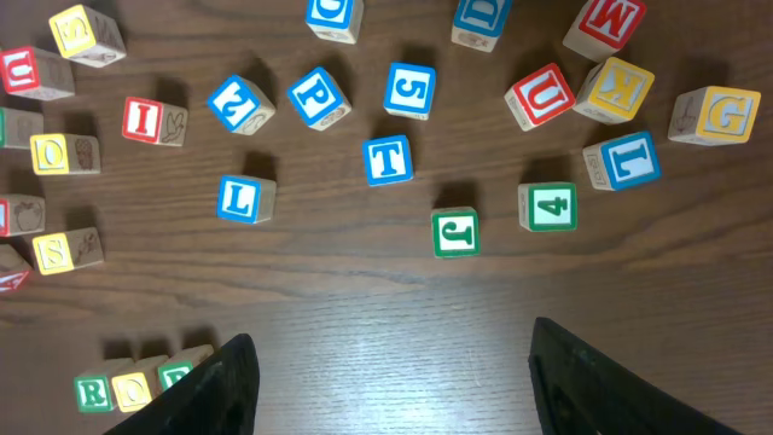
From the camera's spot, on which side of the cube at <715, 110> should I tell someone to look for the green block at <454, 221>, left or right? left
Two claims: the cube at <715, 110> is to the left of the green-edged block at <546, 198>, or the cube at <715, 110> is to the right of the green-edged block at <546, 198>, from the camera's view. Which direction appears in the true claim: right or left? right
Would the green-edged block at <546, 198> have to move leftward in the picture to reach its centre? yes
